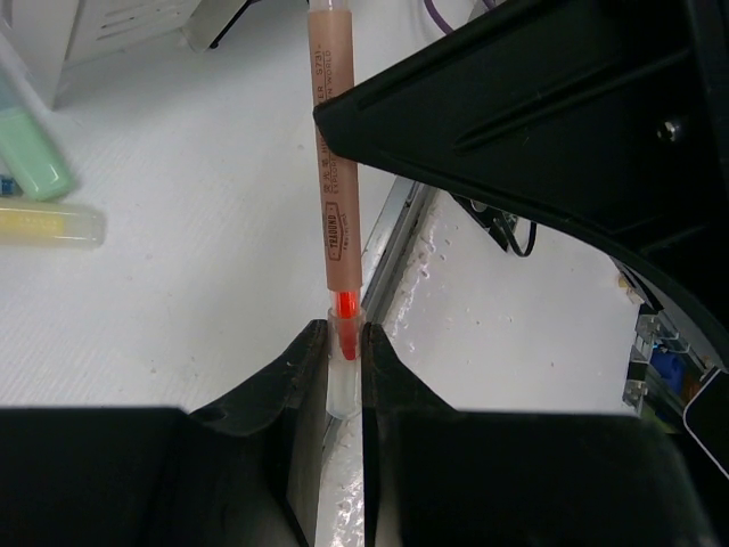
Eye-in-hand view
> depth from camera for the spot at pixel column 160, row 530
about 3.3 centimetres
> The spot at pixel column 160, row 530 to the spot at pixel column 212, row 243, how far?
about 28.6 centimetres
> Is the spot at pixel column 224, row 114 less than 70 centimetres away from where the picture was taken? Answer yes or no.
yes
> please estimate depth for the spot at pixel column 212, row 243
about 30.3 centimetres
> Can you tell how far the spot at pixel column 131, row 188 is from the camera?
about 27.2 centimetres
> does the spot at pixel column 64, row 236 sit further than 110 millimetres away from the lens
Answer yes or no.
yes
